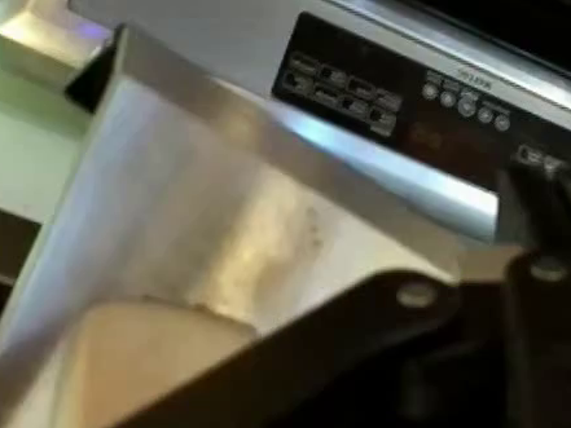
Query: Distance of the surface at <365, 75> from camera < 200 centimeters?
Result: Yep
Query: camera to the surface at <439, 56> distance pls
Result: 80.2 centimeters
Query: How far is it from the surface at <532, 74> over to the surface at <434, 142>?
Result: 12.2 centimeters
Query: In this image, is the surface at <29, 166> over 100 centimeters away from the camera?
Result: Nope
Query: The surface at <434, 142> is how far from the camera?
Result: 78.4 centimeters
